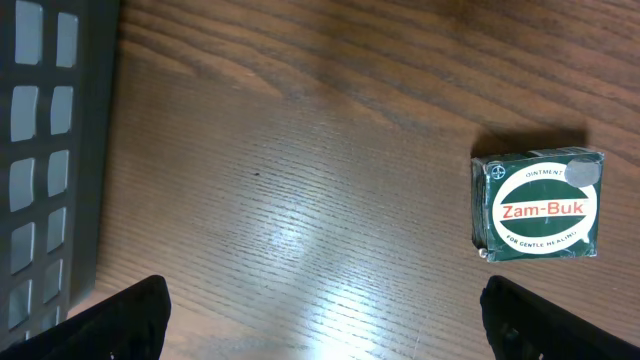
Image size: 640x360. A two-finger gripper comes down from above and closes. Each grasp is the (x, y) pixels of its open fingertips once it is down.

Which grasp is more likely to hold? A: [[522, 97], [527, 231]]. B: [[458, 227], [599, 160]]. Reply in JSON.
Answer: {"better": "B", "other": "finger_hits_object"}

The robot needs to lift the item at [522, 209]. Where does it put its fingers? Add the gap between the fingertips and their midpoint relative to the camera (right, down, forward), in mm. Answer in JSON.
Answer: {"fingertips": [[526, 130], [549, 263]], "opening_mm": 89, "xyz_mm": [136, 11, 201]}

